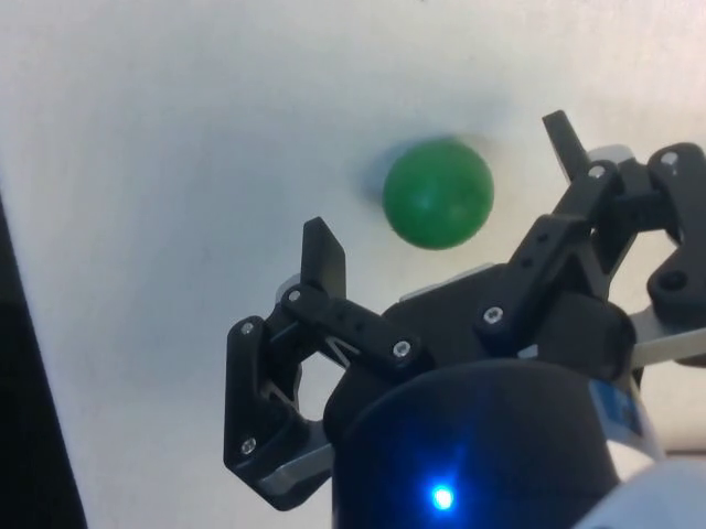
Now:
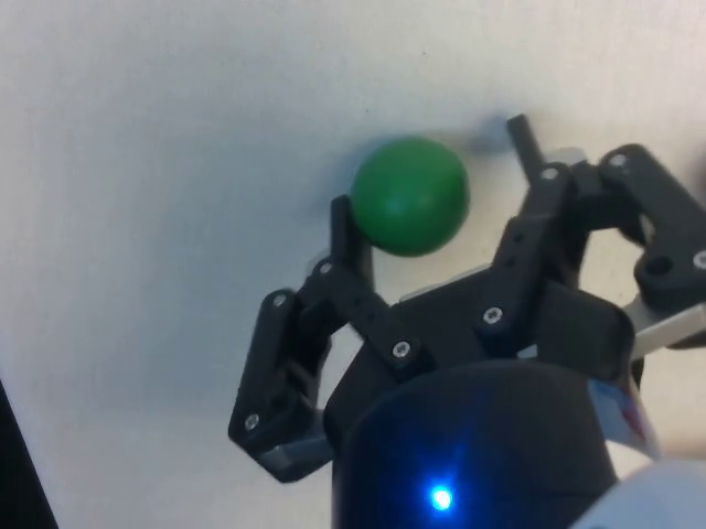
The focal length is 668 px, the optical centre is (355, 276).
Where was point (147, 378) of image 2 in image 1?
[190, 353]
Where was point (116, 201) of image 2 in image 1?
[177, 180]
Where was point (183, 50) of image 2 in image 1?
[254, 39]
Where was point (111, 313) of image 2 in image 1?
[162, 289]
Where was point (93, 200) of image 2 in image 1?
[156, 179]
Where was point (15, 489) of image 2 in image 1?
[51, 463]
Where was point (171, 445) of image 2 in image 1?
[207, 421]
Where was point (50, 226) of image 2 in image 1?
[112, 203]
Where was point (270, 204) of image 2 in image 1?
[322, 187]
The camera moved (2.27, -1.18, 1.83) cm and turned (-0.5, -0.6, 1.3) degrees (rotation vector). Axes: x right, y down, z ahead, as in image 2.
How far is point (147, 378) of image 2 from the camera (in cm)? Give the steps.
Same point in image 1: (190, 353)
Lens distortion: small
Without the rotation = (190, 353) rotated by (0.5, 0.6, -1.3) degrees = (199, 351)
Parallax in x = 199 - 147 = 52 px
Pixels from centre = 199 - 355 = -156 px
Depth = (focal length · move right - pixels from centre · move ahead) / parallax = (668 · 2.27 - (-156) · 1.83) / 52 = (1516.36 - (-285.48)) / 52 = 1801.84 / 52 = 34.7 cm
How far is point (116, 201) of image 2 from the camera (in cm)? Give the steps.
Same point in image 1: (177, 180)
Lens distortion: small
Without the rotation = (177, 180) rotated by (0.5, 0.6, -1.3) degrees = (182, 178)
Parallax in x = 182 - 116 = 66 px
Pixels from centre = 182 - 355 = -173 px
Depth = (focal length · move right - pixels from centre · move ahead) / parallax = (668 · 2.27 - (-173) · 1.83) / 66 = (1516.36 - (-316.59)) / 66 = 1832.95 / 66 = 27.8 cm
